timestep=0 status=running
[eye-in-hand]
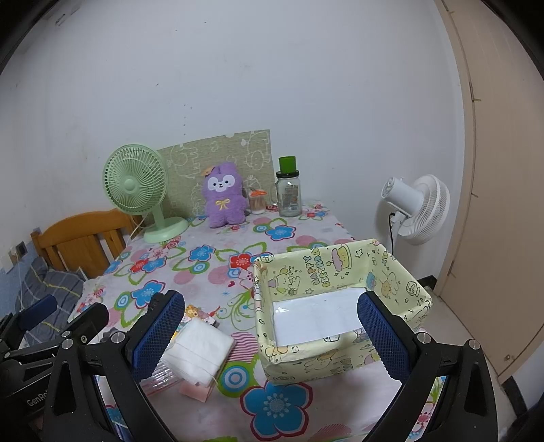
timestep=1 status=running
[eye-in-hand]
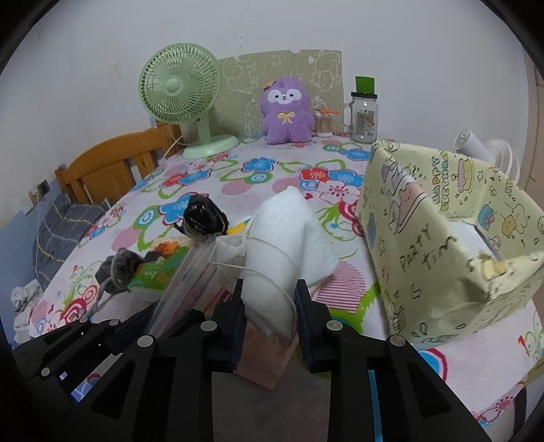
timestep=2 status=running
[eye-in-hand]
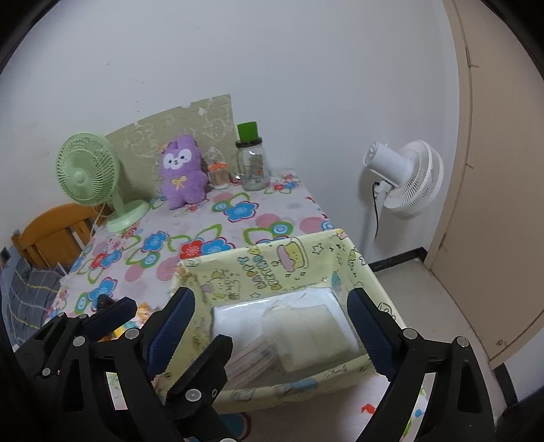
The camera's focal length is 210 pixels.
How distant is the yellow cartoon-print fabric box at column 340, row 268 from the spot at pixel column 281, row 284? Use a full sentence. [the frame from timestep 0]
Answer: The yellow cartoon-print fabric box at column 340, row 268 lies at a distance from the spot at pixel column 281, row 284 of about 94 millimeters.
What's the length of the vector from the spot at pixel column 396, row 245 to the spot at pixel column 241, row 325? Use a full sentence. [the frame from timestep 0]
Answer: The spot at pixel column 241, row 325 lies at a distance from the spot at pixel column 396, row 245 of about 951 millimeters.
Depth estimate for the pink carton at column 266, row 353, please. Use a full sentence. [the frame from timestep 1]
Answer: The estimated depth of the pink carton at column 266, row 353 from the camera is 126 millimeters.
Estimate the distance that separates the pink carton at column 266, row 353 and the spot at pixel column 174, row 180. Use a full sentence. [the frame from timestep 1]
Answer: The distance separating the pink carton at column 266, row 353 and the spot at pixel column 174, row 180 is roughly 400 millimeters.
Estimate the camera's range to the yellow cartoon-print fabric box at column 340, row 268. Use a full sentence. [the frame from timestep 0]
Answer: The depth at the yellow cartoon-print fabric box at column 340, row 268 is 309 millimeters.
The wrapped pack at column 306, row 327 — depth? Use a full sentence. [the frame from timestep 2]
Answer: The wrapped pack at column 306, row 327 has a depth from the camera of 226 millimeters.
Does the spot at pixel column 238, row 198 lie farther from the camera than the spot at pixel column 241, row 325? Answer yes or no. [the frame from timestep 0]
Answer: yes
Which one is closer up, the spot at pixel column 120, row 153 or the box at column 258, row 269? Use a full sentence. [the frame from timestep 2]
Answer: Checking the spot at pixel column 120, row 153 against the box at column 258, row 269, the one with less depth is the box at column 258, row 269.
